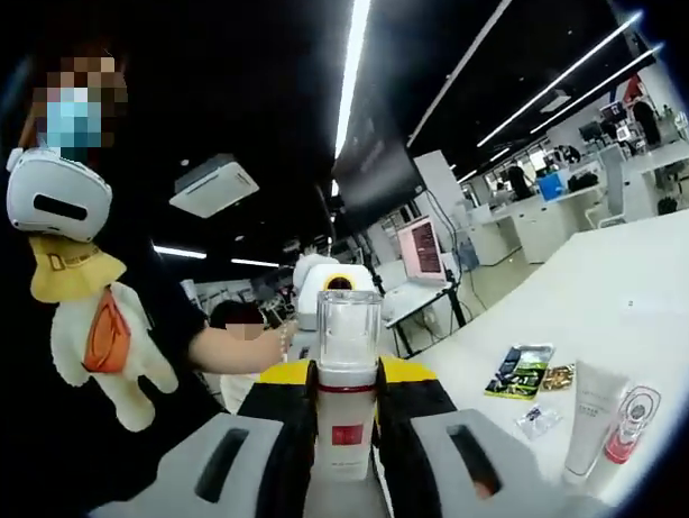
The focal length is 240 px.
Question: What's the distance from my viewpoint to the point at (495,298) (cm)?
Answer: 225 centimetres

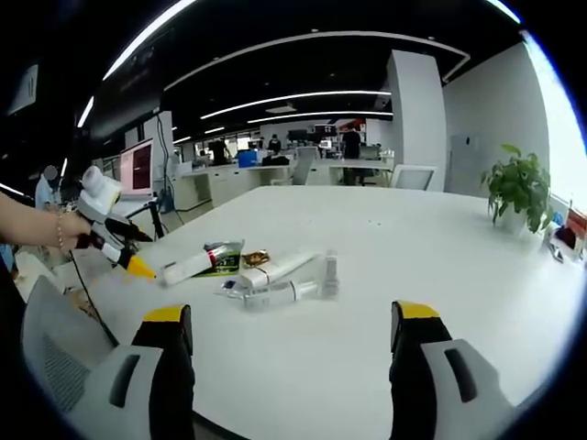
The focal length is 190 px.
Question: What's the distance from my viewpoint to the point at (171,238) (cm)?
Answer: 58 centimetres

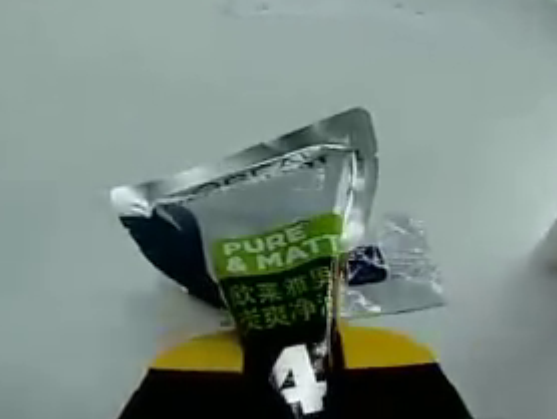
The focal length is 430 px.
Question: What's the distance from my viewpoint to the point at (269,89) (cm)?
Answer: 33 centimetres

